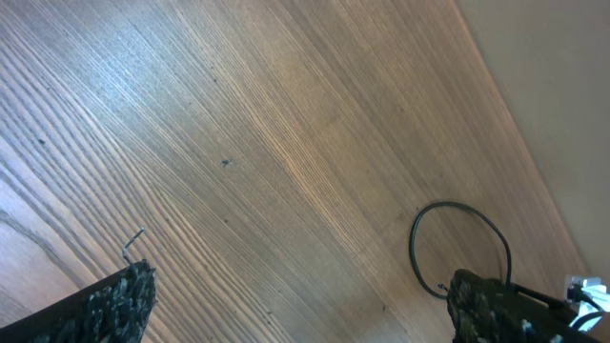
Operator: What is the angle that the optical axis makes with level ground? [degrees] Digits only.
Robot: 67
